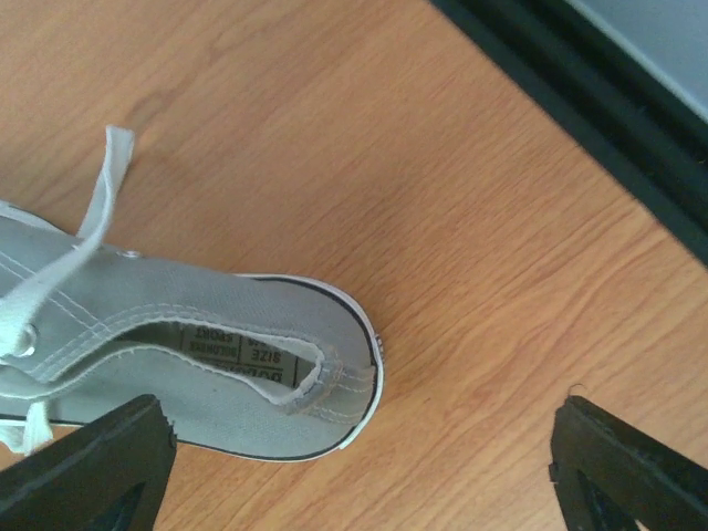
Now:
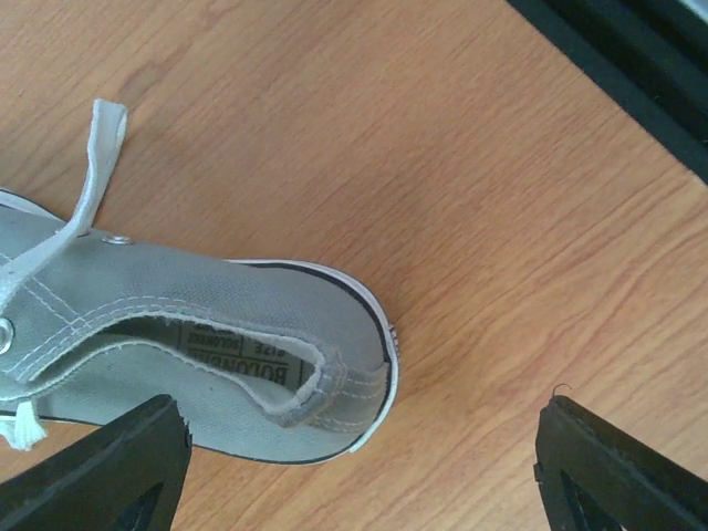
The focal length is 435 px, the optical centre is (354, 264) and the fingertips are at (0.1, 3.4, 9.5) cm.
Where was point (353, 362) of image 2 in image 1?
[346, 360]
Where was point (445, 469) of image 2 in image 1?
[425, 467]
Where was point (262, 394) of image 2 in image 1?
[267, 389]
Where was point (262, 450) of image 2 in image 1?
[260, 447]
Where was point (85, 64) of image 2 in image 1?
[94, 92]
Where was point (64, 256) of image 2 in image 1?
[85, 268]
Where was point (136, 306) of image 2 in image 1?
[153, 313]
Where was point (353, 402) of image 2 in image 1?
[347, 394]
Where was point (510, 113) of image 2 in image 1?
[482, 147]
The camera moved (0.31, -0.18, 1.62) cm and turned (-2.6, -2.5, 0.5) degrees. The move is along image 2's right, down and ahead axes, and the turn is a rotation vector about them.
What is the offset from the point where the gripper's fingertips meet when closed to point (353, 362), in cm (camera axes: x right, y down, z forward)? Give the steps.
Same point in image 1: (346, 360)
Lens distortion: small
Without the rotation = (346, 360) rotated by (2.6, 2.5, -0.5) degrees = (366, 339)
Disparity in y = 339 − 362 = -23 px
Pixels from centre = 339 − 264 = 75 px
Depth = (focal length × move down − pixels from centre × move ahead) ÷ disparity = (435 × (-0.18) − 75 × 1.62) ÷ (-23) = (-78.3 − 121.5) ÷ (-23) = -199.8 ÷ (-23) = 8.7 cm
Right of the camera = (x − centre x) × depth ÷ focal length = (353 − 354) × 8.7 ÷ 435 = 0.0 cm
Down from the camera = (y − centre y) × depth ÷ focal length = (362 − 264) × 8.7 ÷ 435 = 2.0 cm
Offset = (right, down, depth) − fingertips = (0.0, 2.0, 8.7) − (0.1, 3.4, 9.5) = (-0.1, -1.4, -0.8) cm
Is that point where the fingertips would close? maybe
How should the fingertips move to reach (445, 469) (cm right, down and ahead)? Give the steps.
Same point in image 1: (425, 467)
Lens distortion: small
Without the rotation = (425, 467) rotated by (2.6, 2.5, -0.5) degrees = (445, 444)
Disparity in y = 444 − 469 = -25 px
Pixels from centre = 444 − 264 = 180 px
Depth = (focal length × move down − pixels from centre × move ahead) ÷ disparity = (435 × (-0.18) − 180 × 1.62) ÷ (-25) = (-78.3 − 291.6) ÷ (-25) = -369.9 ÷ (-25) = 14.8 cm
Right of the camera = (x − centre x) × depth ÷ focal length = (445 − 354) × 14.8 ÷ 435 = 3.1 cm
Down from the camera = (y − centre y) × depth ÷ focal length = (469 − 264) × 14.8 ÷ 435 = 7.0 cm
Offset = (right, down, depth) − fingertips = (3.1, 7.0, 14.8) − (0.1, 3.4, 9.5) = (3.0, 3.6, 5.3) cm
Is that point where the fingertips would close? no
